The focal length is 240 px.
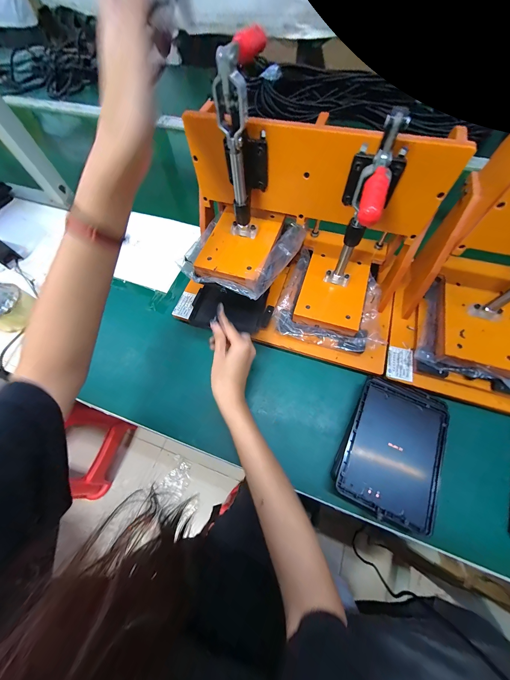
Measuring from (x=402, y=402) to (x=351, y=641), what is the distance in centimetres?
41.6

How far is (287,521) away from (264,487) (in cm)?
4.0

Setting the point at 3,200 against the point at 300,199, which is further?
the point at 3,200

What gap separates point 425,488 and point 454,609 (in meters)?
0.371

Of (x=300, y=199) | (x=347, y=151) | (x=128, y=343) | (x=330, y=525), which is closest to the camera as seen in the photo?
(x=347, y=151)

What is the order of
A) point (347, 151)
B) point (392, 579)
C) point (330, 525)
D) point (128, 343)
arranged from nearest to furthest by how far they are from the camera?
point (347, 151), point (128, 343), point (392, 579), point (330, 525)

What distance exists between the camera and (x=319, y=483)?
33.7cm

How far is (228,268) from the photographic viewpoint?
35.6 centimetres

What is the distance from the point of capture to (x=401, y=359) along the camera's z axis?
0.390 meters

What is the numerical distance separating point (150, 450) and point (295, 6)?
125.6 centimetres

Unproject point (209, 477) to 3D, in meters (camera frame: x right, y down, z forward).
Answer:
(-0.186, 0.566, 0.996)

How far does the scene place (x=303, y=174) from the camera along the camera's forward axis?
31.2cm

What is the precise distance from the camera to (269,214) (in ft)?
1.310

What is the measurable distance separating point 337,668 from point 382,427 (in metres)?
0.412

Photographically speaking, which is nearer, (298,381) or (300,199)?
(300,199)

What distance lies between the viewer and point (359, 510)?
0.327 m

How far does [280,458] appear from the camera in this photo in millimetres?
351

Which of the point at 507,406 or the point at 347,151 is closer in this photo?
the point at 347,151

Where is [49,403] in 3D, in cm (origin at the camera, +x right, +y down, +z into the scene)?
(-20.8, 6.5, 24.4)

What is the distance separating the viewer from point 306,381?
1.308ft

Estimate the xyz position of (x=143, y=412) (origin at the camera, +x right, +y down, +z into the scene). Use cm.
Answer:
(-18.8, 12.2, 40.6)

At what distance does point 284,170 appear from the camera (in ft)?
1.041

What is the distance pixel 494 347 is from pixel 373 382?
0.571 ft
